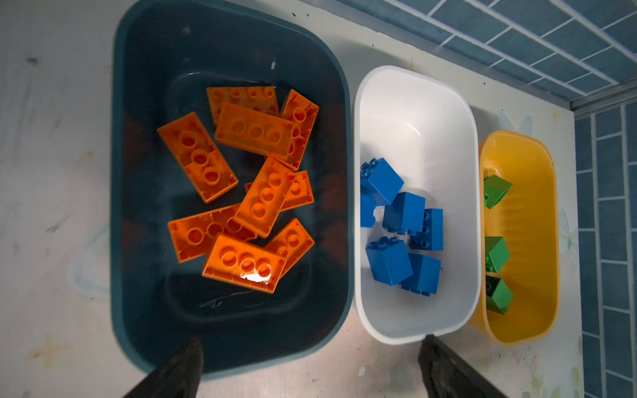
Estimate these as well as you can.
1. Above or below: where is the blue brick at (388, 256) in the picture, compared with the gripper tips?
above
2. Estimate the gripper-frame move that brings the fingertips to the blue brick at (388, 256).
8.6 cm right / 5.9 cm down / 13.5 cm forward
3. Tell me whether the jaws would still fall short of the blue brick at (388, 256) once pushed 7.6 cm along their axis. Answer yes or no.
yes
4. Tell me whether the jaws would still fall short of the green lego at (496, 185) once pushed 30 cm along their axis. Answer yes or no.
no
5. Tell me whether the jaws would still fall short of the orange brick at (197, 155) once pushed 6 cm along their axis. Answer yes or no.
yes
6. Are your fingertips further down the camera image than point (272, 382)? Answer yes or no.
no
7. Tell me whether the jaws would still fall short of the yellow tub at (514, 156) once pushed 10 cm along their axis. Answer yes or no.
yes
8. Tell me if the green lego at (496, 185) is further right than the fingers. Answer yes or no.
yes
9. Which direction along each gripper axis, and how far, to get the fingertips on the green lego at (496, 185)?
28.1 cm right / 2.6 cm down / 25.0 cm forward
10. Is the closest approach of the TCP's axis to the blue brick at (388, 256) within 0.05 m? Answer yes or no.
no
